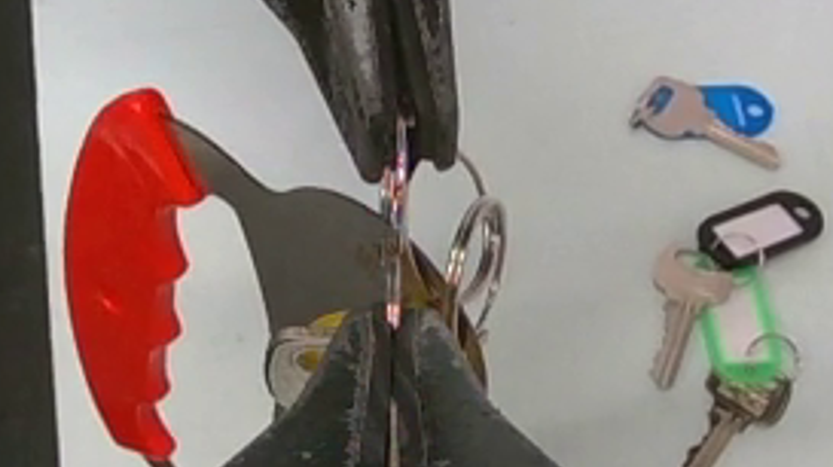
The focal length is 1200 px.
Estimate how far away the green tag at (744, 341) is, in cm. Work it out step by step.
Actual span ≈ 2.9 cm
Edge pixels: (729, 299), (761, 385)
Apparent span = √((761 − 729)² + (385 − 299)²) = 92 px
Depth = focal length × actual span ÷ apparent span = 1200 × 2.9 ÷ 92 = 37.8 cm
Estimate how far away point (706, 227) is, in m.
0.388
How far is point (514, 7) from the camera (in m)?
0.446
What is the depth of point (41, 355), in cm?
36.8
